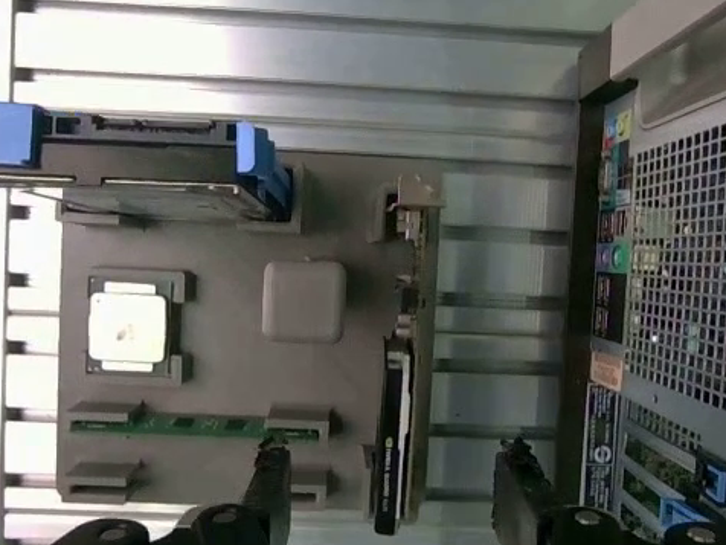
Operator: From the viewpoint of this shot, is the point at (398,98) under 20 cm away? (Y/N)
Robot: N.
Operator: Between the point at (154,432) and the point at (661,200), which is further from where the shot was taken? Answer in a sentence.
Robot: Of the point at (661,200) and the point at (154,432), the more remote from the camera is the point at (154,432).
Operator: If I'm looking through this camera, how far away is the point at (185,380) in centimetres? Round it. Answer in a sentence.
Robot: Seen from the camera, the point at (185,380) lies at a depth of 34 cm.
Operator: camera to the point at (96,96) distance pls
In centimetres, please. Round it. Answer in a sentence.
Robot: The point at (96,96) appears at a camera distance of 35 cm.
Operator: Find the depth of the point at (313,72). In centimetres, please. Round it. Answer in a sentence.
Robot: The point at (313,72) appears at a camera distance of 36 cm.
